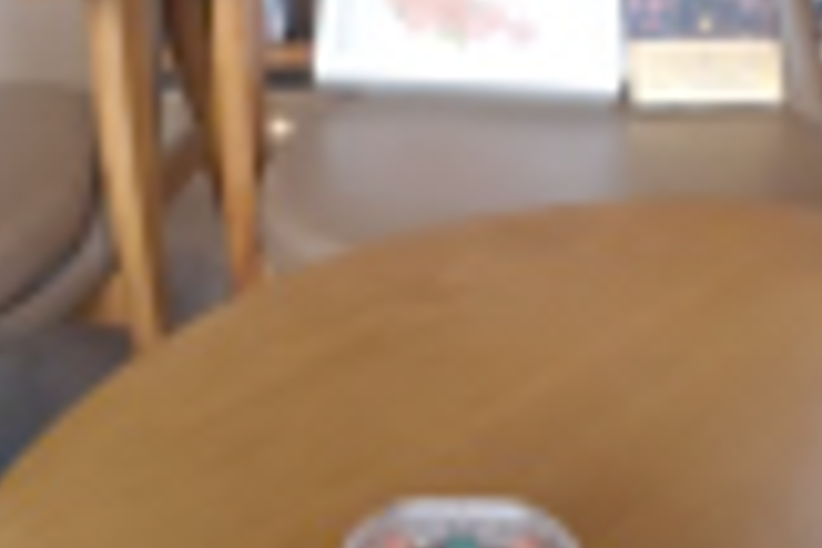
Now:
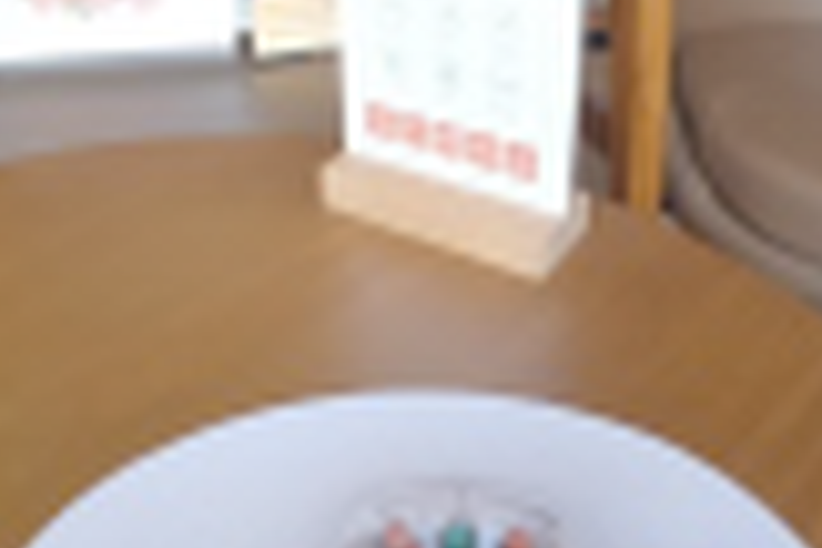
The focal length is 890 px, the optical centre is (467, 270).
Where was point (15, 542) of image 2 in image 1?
out of view
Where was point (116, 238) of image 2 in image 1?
[740, 296]
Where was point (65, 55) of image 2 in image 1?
[443, 81]
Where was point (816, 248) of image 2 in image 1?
out of view
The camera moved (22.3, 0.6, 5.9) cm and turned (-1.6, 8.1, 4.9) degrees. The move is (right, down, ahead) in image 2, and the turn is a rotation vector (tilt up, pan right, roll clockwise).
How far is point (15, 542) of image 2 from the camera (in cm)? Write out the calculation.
Same point in image 1: out of view, so can't triangulate
Depth by eye: about 22.9 cm
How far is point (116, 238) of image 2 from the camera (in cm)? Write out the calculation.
Same point in image 1: (740, 296)
Lens distortion: too large to triangulate
Depth by eye: about 36.4 cm
